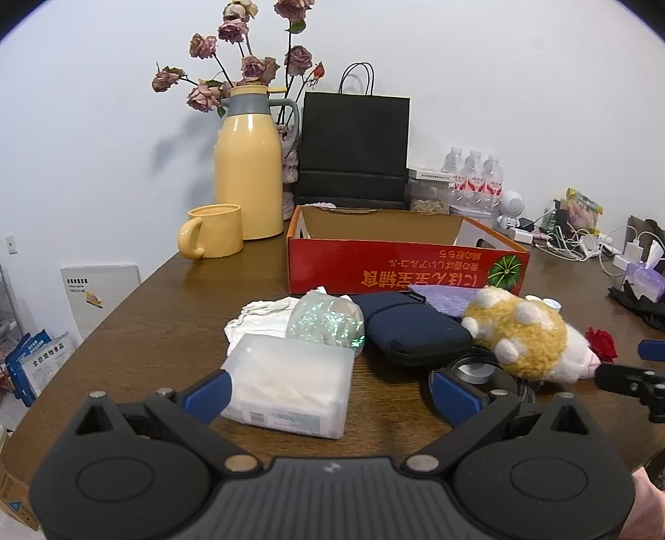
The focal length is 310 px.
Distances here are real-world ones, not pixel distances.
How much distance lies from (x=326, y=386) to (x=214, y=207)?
465mm

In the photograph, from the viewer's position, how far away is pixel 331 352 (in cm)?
21.4

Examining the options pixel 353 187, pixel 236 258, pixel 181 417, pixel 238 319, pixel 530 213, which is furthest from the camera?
pixel 530 213

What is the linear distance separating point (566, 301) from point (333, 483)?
517mm

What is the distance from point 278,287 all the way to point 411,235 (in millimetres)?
305

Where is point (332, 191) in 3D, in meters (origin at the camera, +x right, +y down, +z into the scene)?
(-0.002, -0.259, 0.707)

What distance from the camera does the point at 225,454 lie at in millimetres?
62

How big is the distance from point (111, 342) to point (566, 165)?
124.8 cm

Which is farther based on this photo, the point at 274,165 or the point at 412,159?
the point at 412,159

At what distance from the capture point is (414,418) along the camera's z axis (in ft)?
0.684

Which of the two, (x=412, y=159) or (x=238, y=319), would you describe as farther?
(x=412, y=159)

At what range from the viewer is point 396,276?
1.210ft

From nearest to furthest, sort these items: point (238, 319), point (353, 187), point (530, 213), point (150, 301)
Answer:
1. point (238, 319)
2. point (150, 301)
3. point (353, 187)
4. point (530, 213)

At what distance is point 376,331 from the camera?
245 mm

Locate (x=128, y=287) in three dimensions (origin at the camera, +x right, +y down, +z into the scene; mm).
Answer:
(-714, -44, 905)

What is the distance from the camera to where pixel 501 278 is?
0.379 metres

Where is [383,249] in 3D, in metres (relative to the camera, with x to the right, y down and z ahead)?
(0.058, -0.058, 0.351)

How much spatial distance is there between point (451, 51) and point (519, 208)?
0.512m

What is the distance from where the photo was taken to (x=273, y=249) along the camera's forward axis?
0.539 m

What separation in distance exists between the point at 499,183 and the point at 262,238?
0.674 metres

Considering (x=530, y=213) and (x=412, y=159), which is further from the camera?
(x=530, y=213)

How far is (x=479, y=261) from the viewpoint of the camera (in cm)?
36.5

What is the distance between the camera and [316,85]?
2.225 feet
